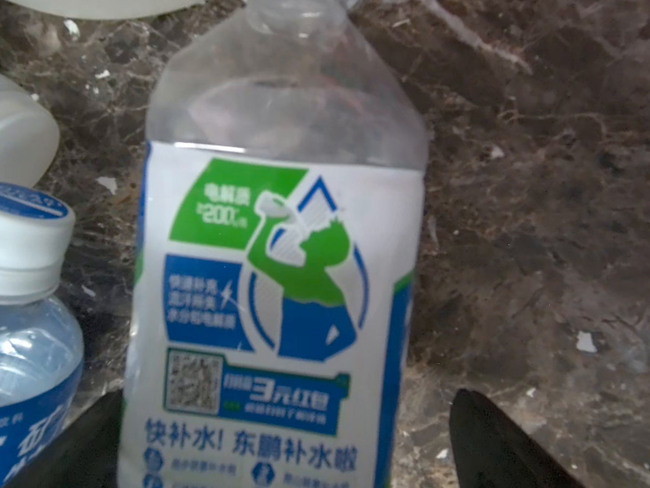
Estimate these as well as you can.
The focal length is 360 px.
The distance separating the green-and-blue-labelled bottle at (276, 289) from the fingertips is 48 mm.
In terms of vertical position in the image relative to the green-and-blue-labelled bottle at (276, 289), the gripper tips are further down.
